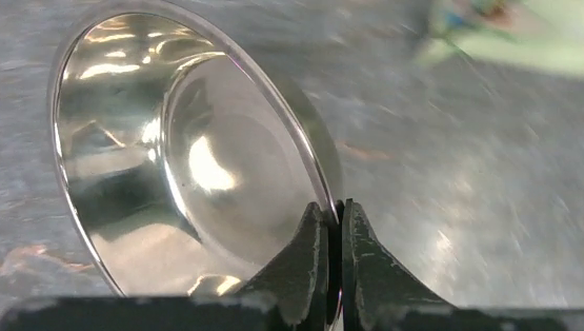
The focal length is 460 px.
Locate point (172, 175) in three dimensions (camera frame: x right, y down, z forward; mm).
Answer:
(-51, 4, 203)

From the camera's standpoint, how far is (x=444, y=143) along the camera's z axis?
268 mm

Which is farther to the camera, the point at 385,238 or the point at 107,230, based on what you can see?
the point at 385,238

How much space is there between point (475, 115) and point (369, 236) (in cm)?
18.4

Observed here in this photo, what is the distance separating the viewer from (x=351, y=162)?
0.910 feet

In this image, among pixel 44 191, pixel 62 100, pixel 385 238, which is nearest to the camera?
pixel 62 100

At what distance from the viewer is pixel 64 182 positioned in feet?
0.638

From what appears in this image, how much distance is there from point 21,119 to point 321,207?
0.808 feet

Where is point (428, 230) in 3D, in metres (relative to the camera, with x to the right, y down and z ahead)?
(0.086, 0.041, 0.278)

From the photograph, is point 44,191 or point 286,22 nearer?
point 286,22

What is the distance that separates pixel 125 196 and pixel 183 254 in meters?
0.035

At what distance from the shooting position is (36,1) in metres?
0.286

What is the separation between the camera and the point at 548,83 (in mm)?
255

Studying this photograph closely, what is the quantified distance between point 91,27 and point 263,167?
0.250 feet

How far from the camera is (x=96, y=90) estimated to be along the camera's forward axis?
18.5cm

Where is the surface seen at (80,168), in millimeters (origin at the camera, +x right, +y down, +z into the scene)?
(-85, 1, 195)

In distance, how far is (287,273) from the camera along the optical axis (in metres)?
0.089

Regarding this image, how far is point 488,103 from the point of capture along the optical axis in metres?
0.261

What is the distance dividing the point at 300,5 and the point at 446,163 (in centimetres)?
12.9

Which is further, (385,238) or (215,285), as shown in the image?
(385,238)

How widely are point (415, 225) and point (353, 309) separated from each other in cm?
22.1

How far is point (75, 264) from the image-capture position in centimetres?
31.1

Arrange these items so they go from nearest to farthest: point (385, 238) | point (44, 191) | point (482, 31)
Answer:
point (482, 31)
point (385, 238)
point (44, 191)
